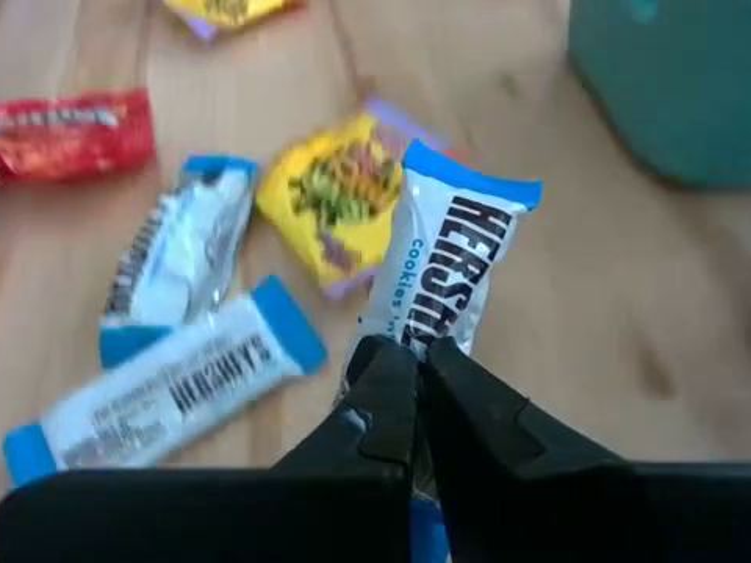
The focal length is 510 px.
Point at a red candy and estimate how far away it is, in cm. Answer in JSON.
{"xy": [80, 138], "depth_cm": 20.7}
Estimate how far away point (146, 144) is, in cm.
21.5
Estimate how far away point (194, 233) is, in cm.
17.2
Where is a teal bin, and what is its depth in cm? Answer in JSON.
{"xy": [734, 83], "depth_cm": 15.1}
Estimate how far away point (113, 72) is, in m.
0.25
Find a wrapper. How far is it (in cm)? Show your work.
Position in the image: (179, 260)
Endpoints: (131, 250), (231, 281)
Size in pixels = sqrt((231 - 131)^2 + (281 - 250)^2) = 105 px
True size: about 3.4 cm
Depth = focal length * true size / size in pixels = 510 * 3.4 / 105 = 16.5 cm
